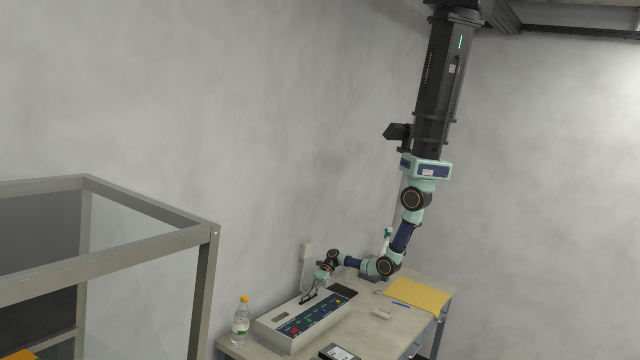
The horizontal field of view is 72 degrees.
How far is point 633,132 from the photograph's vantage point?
8.071 ft

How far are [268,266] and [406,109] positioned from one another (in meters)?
1.526

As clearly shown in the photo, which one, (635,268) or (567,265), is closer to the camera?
(635,268)

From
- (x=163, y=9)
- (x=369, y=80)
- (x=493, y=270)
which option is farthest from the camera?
(x=493, y=270)

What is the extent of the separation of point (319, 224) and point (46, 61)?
1.551 m

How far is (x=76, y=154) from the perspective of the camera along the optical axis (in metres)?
1.138

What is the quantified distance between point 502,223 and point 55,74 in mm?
2643

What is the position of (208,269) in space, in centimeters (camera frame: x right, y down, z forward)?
(-22.7, 18.3, 89.4)

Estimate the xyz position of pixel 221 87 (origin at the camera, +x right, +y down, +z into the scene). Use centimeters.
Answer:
(-33.8, -31.7, 150.5)

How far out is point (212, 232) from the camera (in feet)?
2.875

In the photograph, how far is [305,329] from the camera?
1862 millimetres

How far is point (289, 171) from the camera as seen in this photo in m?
1.978

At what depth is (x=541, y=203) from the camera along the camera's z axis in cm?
274.3

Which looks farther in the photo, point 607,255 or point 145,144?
point 607,255

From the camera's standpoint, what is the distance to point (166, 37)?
50.21 inches

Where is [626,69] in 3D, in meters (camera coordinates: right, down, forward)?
(1.712, -0.617, 2.450)

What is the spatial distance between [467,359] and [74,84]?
2994 mm

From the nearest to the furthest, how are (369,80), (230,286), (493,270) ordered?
(230,286) → (369,80) → (493,270)

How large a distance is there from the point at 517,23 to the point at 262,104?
1731 millimetres

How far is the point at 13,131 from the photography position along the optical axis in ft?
3.288

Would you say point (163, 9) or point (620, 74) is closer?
point (163, 9)

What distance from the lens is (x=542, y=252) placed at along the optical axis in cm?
276.6

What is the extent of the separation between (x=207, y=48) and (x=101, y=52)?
36.1cm
